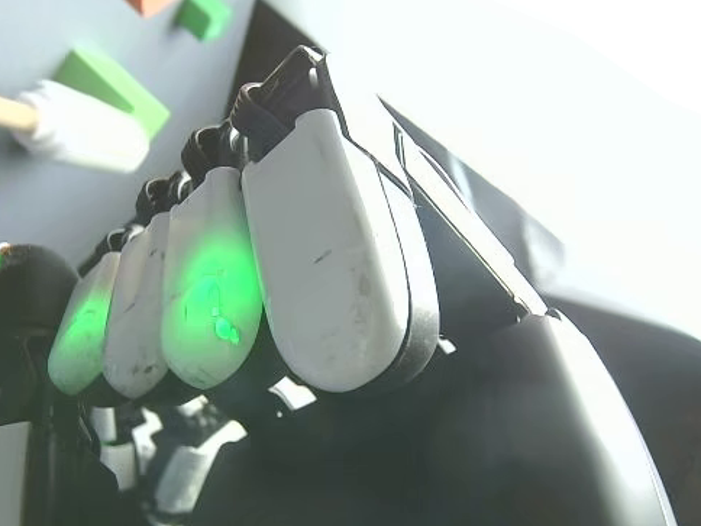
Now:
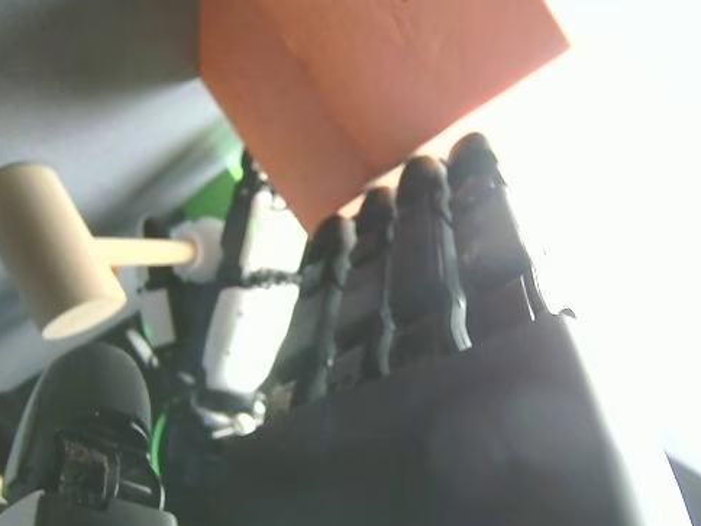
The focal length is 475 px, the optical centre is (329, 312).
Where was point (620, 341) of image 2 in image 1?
[546, 205]
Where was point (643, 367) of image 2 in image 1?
[573, 226]
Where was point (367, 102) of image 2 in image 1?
out of view
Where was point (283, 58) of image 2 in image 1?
out of view
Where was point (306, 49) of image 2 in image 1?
out of view
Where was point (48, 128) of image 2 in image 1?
out of view
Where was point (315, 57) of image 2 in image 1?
out of view
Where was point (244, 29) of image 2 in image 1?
out of view
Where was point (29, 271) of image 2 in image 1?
out of view
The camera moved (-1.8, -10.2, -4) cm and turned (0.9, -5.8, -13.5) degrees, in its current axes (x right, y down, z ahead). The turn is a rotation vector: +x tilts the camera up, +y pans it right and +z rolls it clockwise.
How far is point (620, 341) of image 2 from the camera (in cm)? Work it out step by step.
Match in image 1: (546, 205)
Lens distortion: small
With the camera's turn undone = (546, 205) rotated by (-0.9, 5.8, 13.5) degrees = (626, 269)
Shift in y = 269 - 341 = -72 px
Pixels from centre = 269 - 312 = -43 px
Depth = (focal length * move down - pixels from centre * move ahead) / shift = (475 * (-10.2) - (-43) * (-4)) / (-72) = (-4845 - 172) / (-72) = -5017 / (-72) = 69.7 cm
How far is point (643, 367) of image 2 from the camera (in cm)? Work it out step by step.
Match in image 1: (573, 226)
Lens distortion: small
With the camera's turn undone = (573, 226) rotated by (-0.9, 5.8, 13.5) degrees = (650, 297)
Shift in y = 297 - 367 = -70 px
Pixels from centre = 297 - 312 = -15 px
Depth = (focal length * move down - pixels from centre * move ahead) / shift = (475 * (-10.2) - (-15) * (-4)) / (-70) = (-4845 - 60) / (-70) = -4905 / (-70) = 70.1 cm
